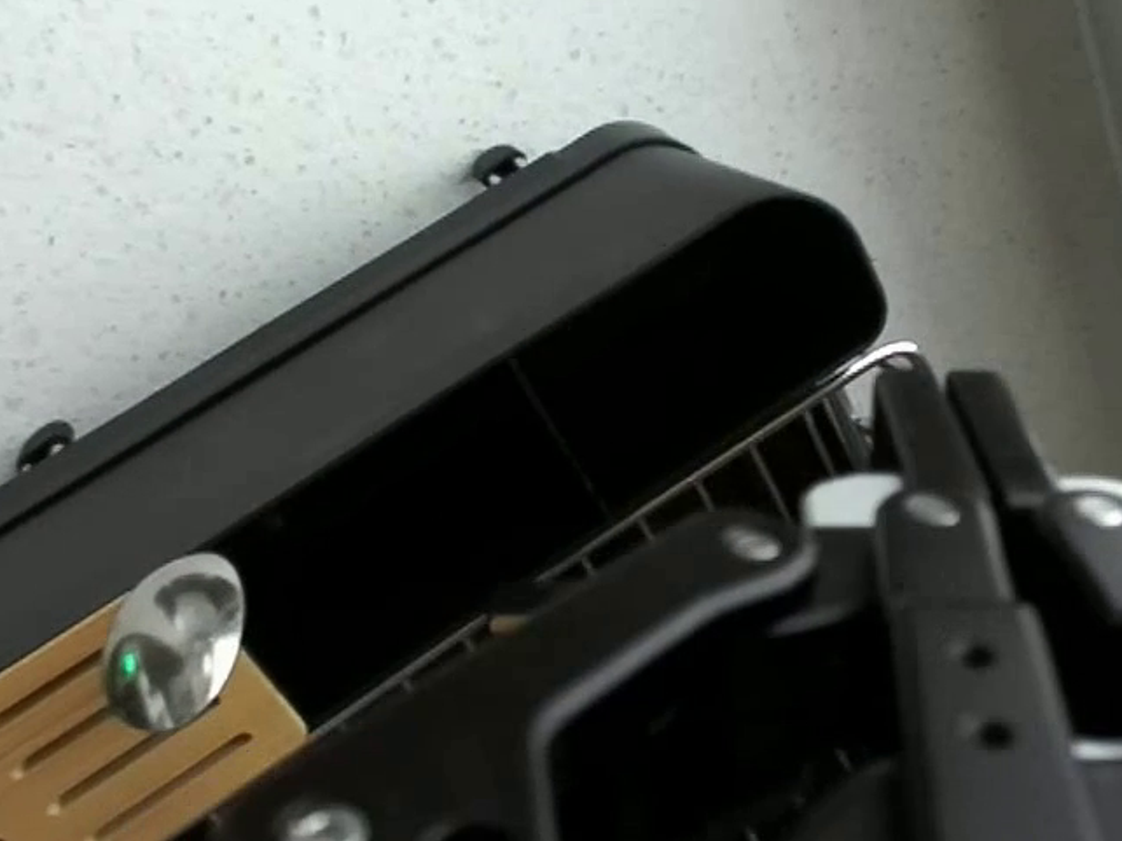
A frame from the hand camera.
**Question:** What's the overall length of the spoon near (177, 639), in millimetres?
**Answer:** 41

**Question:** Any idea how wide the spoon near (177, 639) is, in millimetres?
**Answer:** 29

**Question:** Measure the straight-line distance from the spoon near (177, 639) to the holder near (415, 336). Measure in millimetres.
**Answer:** 112

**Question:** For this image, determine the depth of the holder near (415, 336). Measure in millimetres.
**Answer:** 370

